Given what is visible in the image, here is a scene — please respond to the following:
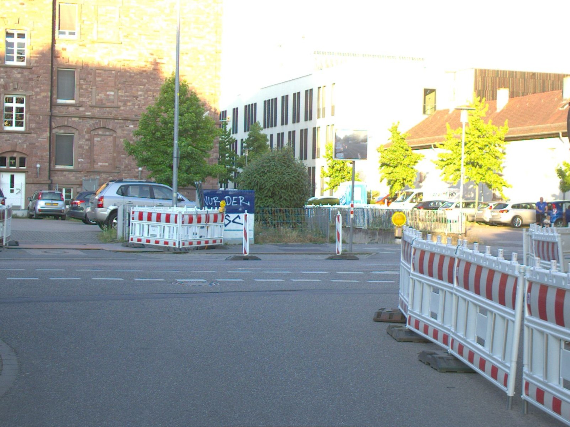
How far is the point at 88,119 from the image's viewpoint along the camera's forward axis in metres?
72.0

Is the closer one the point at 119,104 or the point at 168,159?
the point at 168,159

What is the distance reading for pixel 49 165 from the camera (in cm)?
7080

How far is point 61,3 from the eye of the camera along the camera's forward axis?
2788 inches

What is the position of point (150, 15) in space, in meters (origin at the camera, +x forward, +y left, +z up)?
(73.00, 8.05, 11.77)

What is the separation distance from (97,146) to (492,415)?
64.5m

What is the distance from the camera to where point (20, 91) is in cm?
7026

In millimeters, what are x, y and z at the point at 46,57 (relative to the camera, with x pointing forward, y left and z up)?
(70650, 13821, 8997)

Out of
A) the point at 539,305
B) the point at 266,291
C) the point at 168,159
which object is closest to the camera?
the point at 539,305

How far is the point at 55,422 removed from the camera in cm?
882

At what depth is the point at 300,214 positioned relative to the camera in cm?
3961

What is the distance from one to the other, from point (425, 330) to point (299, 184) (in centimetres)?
2645

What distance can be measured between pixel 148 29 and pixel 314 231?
36.4 metres

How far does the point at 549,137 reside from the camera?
76.1 m

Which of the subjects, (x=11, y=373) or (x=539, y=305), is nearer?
(x=539, y=305)

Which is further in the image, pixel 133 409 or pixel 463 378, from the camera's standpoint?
pixel 463 378

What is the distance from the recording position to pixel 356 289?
802 inches

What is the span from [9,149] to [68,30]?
787 cm

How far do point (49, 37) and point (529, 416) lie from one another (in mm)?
64339

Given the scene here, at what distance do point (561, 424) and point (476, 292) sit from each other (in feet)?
8.76

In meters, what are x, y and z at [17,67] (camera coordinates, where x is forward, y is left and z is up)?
(70.17, 15.37, 8.33)

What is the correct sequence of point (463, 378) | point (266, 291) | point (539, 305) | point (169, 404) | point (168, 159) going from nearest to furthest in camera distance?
point (539, 305) → point (169, 404) → point (463, 378) → point (266, 291) → point (168, 159)

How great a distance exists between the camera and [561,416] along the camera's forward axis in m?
8.32
